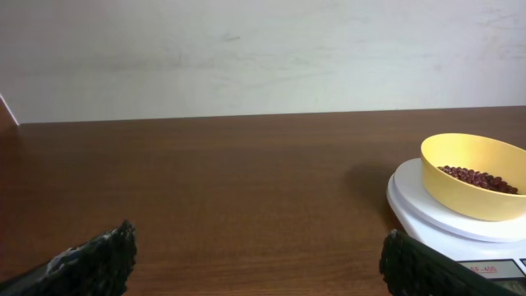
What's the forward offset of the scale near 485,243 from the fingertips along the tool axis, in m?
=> Close to 0.126 meters.
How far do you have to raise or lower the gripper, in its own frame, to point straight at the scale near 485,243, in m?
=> It's 0.130 meters down in the gripper's frame.
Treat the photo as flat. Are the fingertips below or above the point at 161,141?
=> The fingertips appear below the point at 161,141 in the photo.
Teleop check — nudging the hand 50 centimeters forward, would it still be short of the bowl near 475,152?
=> no
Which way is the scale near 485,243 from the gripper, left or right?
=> I'm going with right.
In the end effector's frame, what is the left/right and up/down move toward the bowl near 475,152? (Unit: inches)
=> The gripper should go 10.5 inches to the right and 3.1 inches down.
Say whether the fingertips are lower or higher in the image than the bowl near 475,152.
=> The fingertips are lower in the image.
